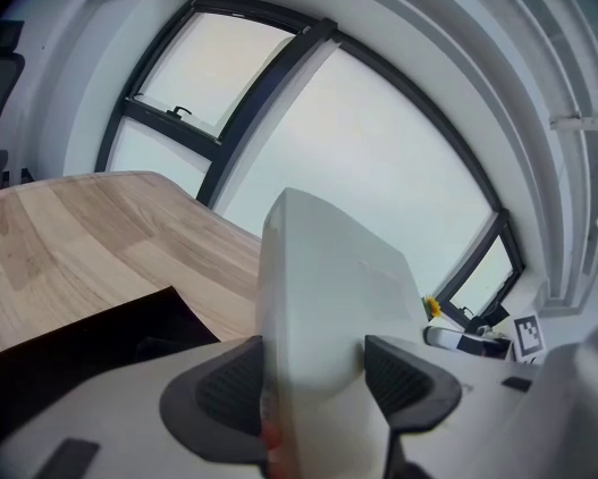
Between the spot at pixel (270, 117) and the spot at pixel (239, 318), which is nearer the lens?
The spot at pixel (239, 318).

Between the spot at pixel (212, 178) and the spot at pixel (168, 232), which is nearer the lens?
The spot at pixel (168, 232).

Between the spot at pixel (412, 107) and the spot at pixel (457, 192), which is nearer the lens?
The spot at pixel (412, 107).

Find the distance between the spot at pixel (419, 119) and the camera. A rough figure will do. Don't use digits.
Seventy-four centimetres.

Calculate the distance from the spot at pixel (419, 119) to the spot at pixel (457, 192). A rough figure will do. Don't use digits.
Fifty-three centimetres.

